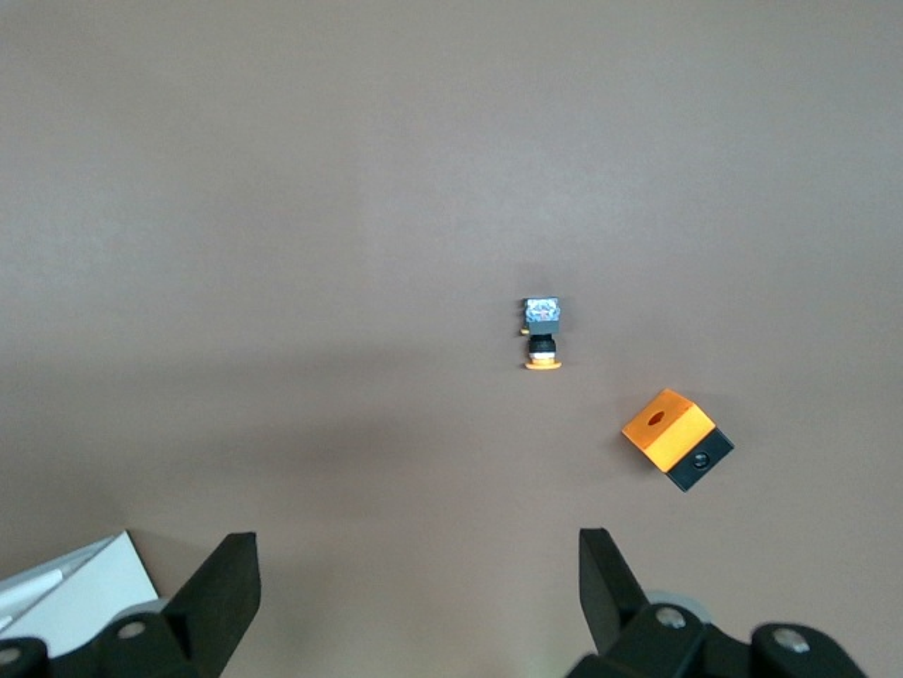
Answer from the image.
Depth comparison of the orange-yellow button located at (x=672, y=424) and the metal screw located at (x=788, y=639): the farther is the orange-yellow button.
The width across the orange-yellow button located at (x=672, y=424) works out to 0.069 m.
